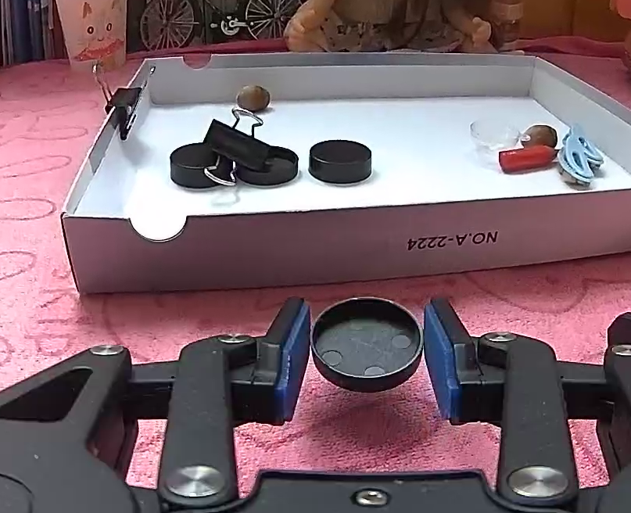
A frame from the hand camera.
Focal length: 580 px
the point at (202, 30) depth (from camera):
533 mm
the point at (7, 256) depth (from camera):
241 mm
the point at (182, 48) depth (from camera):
536 mm
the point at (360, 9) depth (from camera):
488 mm
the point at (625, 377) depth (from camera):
85 mm
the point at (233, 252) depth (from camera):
214 mm
